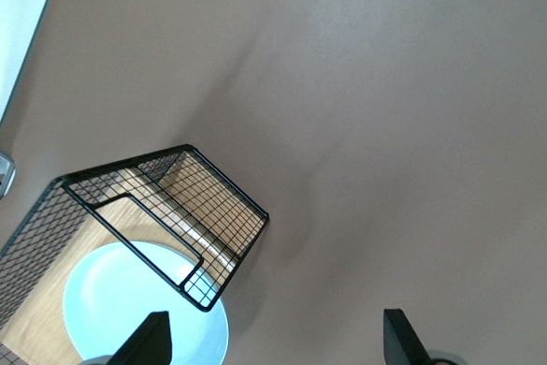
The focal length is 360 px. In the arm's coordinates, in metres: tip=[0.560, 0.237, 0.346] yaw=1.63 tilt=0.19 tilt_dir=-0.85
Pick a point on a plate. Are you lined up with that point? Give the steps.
Plate: pixel (122, 314)
Going straight down, the gripper lands at: (328, 170)
Offset right in the image ≈ -0.215 m
Offset up in the image ≈ -0.132 m
Image right, in the arm's axes = (cos(yaw), sin(yaw)) = (cos(1.63), sin(1.63)) = (-0.059, 0.998)
Image up, in the arm's axes = (-sin(yaw), cos(yaw)) = (-0.998, -0.059)
Move = offset right * image right + offset up * image up = -0.215 * (-0.059, 0.998) + (-0.132) * (-0.998, -0.059) = (0.144, -0.207) m
Goal = tip + move = (0.560, 0.237) + (0.144, -0.207) = (0.704, 0.030) m
Distance to move = sqrt(0.144^2 + (-0.207)^2) = 0.252 m
Lined up (within 0.02 m)? 0.252 >= 0.02, so no
